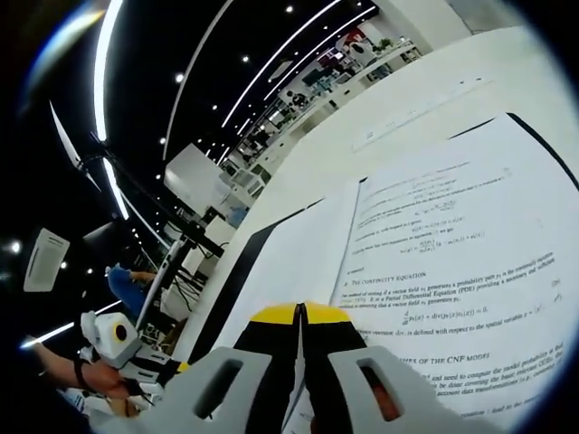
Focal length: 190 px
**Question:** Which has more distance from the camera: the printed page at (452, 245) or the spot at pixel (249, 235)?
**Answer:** spot at pixel (249, 235)

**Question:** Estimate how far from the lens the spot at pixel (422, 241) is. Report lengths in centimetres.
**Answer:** 10.0

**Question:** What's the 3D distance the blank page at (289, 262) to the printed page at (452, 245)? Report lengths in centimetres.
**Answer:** 17.1

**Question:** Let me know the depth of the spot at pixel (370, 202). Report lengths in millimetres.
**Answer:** 169

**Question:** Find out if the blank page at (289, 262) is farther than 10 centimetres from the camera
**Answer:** Yes

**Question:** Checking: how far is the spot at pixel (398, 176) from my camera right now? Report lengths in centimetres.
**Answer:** 15.7

